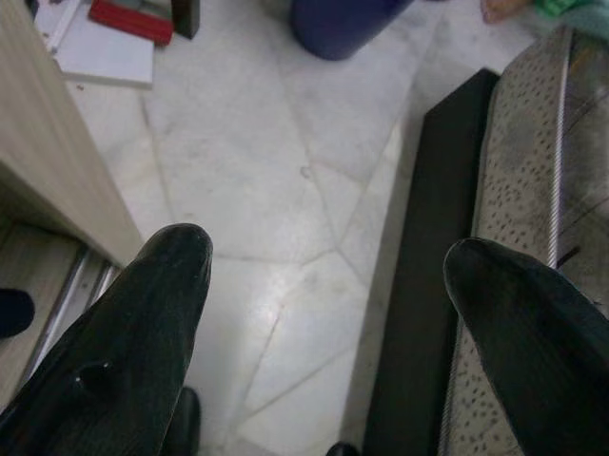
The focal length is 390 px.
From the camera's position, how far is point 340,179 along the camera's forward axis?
0.84 metres

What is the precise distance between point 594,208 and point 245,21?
0.76 meters

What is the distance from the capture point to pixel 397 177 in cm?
88.5

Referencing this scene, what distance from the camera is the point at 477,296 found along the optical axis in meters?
0.09

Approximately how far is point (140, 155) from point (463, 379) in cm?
66.5

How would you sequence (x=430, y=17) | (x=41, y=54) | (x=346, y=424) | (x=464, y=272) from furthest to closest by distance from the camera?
(x=430, y=17) > (x=346, y=424) > (x=41, y=54) > (x=464, y=272)

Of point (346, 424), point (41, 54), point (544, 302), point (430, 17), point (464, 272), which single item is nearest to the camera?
point (544, 302)

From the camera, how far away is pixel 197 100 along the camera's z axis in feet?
2.57

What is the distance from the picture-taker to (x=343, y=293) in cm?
77.9

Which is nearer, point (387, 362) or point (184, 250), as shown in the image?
point (184, 250)

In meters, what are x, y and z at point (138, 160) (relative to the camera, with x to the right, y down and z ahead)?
(-0.313, -0.126, 0.720)

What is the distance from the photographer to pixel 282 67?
86.0 cm

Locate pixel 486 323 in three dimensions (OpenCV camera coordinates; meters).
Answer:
(0.040, 0.021, 0.084)

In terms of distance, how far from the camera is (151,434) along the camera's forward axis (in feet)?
0.23

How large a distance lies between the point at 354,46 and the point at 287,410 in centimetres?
76.2

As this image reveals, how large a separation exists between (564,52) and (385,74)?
1.387 ft

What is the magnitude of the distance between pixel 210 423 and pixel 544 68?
0.80 meters

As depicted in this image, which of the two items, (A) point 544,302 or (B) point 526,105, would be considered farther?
(B) point 526,105

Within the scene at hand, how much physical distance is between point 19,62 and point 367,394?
0.75 m

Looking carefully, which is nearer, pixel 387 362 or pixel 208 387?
pixel 208 387

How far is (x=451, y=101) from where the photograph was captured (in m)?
0.83

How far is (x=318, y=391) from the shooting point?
71.6cm

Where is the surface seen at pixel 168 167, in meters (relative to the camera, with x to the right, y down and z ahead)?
(-0.261, -0.114, 0.735)
